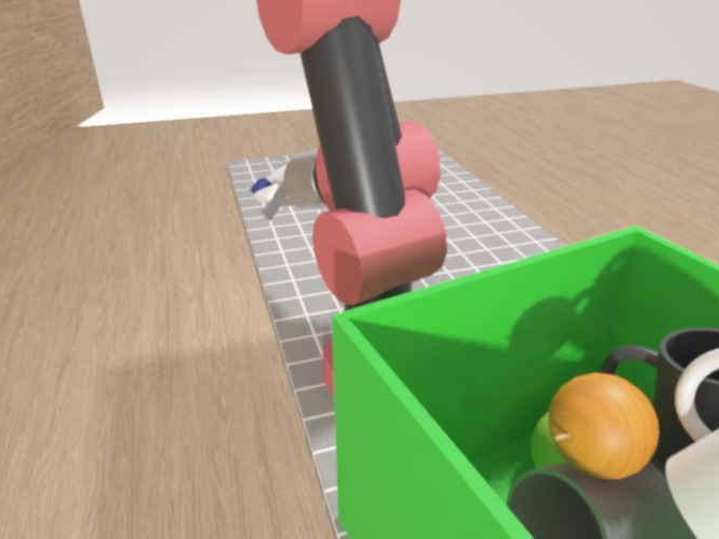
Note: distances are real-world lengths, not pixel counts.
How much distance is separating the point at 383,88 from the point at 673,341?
32.6 cm

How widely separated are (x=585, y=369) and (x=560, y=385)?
0.034 m

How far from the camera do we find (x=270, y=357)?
1.879 metres

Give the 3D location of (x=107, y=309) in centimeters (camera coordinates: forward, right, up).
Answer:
(212.0, -96.2, -15.3)

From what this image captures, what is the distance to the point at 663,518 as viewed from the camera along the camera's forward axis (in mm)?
342

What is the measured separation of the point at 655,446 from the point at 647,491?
0.047m

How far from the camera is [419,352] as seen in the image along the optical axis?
16.73 inches

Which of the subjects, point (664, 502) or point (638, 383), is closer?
point (664, 502)

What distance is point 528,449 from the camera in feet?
1.808

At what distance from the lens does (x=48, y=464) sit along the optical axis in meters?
1.500

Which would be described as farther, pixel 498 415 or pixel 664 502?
pixel 498 415

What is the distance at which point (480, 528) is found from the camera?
0.260m

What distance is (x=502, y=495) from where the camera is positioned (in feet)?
1.659

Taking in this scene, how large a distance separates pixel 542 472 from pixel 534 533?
0.197 ft

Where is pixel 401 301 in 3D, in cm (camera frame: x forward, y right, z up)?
(39.2, 3.0, -2.2)

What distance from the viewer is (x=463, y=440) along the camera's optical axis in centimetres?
51.2

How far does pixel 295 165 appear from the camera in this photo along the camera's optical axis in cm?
66.7

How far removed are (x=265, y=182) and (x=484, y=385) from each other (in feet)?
1.442

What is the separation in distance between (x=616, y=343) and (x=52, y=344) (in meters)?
1.934

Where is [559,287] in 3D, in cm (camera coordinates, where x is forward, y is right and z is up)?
(47.0, 17.0, -1.5)
